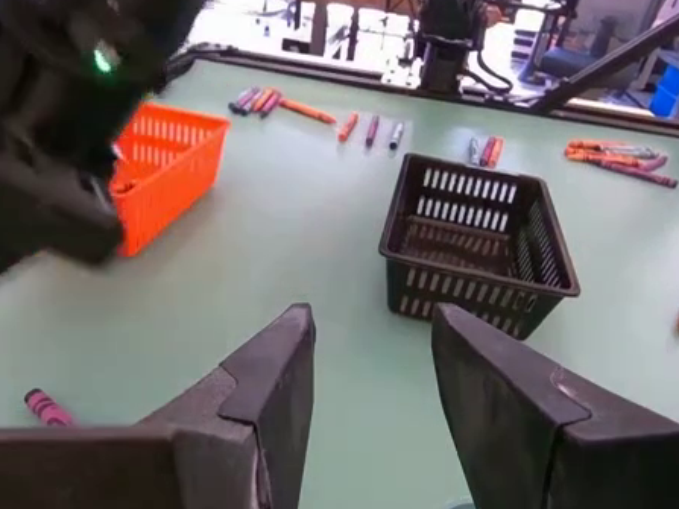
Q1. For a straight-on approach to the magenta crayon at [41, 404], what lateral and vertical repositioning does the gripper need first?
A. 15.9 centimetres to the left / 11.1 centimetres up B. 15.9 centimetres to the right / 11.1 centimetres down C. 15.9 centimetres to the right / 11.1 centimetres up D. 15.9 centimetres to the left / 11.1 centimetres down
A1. D

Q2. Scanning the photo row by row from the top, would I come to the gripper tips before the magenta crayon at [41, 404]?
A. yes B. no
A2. A

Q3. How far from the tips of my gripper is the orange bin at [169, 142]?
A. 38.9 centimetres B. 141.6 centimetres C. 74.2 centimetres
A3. A

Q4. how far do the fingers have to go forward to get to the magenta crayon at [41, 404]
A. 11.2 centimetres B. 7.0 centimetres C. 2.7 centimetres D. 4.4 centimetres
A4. A

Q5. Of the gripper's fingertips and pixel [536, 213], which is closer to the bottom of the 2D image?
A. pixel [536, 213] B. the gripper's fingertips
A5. B

